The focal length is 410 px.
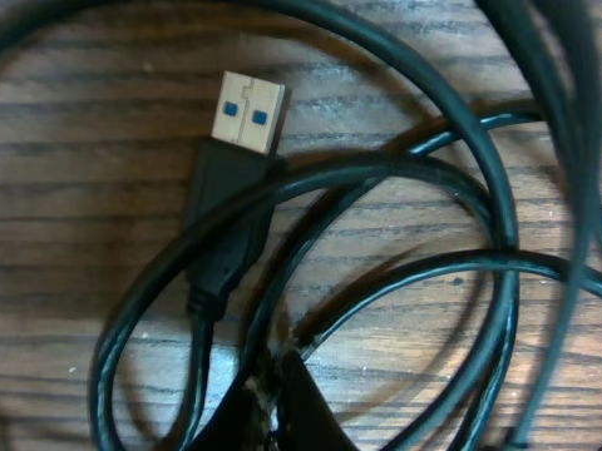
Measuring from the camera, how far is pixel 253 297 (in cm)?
9.3

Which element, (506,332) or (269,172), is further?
(506,332)

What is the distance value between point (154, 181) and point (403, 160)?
0.051 metres

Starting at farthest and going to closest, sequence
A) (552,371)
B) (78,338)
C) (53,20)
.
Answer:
(552,371)
(78,338)
(53,20)

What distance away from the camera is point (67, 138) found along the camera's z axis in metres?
0.076

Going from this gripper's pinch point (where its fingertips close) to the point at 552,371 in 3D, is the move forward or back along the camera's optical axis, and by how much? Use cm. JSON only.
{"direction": "forward", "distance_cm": 2.0}

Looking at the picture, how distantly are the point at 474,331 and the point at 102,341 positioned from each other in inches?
3.60

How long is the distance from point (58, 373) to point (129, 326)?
0.074ft

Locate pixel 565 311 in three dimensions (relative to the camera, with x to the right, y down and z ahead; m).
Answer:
(0.068, 0.022, 0.108)

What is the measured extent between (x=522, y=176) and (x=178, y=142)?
75 mm

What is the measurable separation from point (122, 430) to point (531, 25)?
0.130m

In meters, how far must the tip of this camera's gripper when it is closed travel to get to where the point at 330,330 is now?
0.016

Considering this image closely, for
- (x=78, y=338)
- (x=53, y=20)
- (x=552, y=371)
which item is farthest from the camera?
(x=552, y=371)

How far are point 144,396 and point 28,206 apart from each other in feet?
0.173

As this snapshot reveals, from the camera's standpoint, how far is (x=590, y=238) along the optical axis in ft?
0.334

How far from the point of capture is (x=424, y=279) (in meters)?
0.098

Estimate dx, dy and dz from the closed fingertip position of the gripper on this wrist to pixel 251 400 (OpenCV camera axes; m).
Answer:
(-0.002, -0.004, -0.027)

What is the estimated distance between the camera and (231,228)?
3.21 inches

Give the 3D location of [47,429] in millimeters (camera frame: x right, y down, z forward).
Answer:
(-63, 51, 97)

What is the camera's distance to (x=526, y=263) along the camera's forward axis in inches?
3.85

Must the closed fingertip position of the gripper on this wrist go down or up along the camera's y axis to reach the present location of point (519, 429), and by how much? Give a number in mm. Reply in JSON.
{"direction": "down", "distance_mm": 25}

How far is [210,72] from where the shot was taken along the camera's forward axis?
76 mm

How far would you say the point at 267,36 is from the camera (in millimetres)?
76

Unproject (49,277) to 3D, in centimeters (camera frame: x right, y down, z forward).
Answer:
(-5.4, 1.1, 8.4)

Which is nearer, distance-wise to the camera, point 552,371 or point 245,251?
point 245,251

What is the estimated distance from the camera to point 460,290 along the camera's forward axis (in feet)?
0.332

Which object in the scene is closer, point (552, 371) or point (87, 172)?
point (87, 172)
